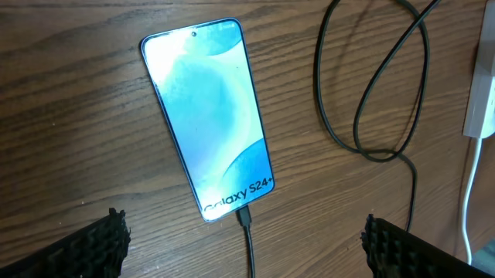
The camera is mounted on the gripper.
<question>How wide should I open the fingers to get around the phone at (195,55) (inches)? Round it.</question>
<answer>3 inches</answer>
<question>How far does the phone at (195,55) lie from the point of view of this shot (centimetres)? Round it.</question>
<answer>18 centimetres</answer>
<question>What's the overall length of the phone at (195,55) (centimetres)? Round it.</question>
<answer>16 centimetres</answer>
